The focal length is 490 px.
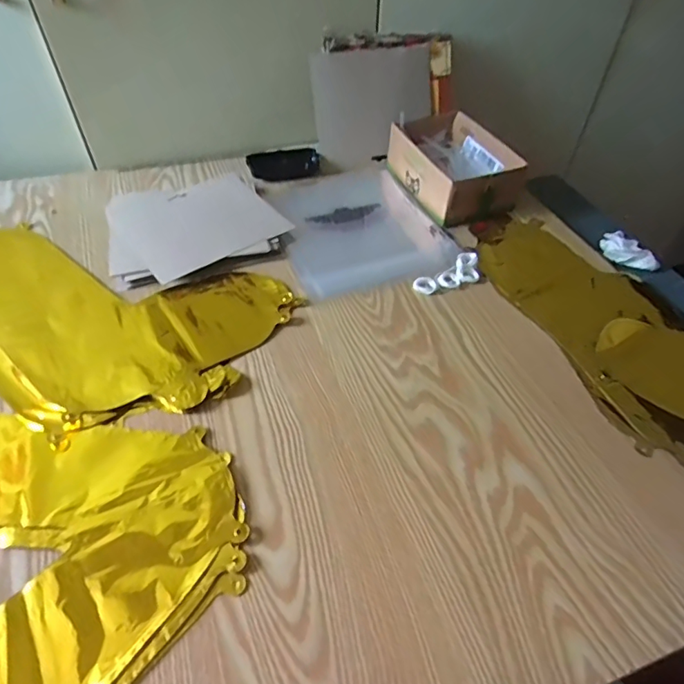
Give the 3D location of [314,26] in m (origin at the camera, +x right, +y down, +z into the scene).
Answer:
(-0.041, -0.474, 0.737)

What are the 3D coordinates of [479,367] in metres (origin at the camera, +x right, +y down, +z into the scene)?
(0.148, 0.027, 0.528)

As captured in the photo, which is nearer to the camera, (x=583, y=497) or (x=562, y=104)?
(x=583, y=497)

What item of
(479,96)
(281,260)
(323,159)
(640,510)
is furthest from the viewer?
(479,96)

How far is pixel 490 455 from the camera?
45.6 cm

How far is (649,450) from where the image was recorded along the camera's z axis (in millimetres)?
463

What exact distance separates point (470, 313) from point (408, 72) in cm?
43.0

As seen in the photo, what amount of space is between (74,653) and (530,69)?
1194 mm

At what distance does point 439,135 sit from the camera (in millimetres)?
794

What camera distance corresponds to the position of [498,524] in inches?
16.26

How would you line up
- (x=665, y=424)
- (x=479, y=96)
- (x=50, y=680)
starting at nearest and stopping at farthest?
(x=50, y=680) < (x=665, y=424) < (x=479, y=96)

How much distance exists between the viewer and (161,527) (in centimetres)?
39.5

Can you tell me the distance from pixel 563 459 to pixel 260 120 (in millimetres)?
636

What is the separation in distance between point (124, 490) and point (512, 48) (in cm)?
109.3

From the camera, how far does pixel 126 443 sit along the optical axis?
44.9cm

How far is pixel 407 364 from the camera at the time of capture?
52.8cm

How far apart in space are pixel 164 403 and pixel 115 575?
0.160 metres

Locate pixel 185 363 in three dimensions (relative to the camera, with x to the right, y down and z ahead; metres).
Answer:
(-0.163, 0.023, 0.510)

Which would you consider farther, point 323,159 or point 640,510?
point 323,159

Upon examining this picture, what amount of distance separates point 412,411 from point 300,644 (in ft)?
0.734

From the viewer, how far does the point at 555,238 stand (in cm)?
69.1

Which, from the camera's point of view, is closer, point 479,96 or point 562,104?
point 562,104

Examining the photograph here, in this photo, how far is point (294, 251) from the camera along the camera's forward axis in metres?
0.650
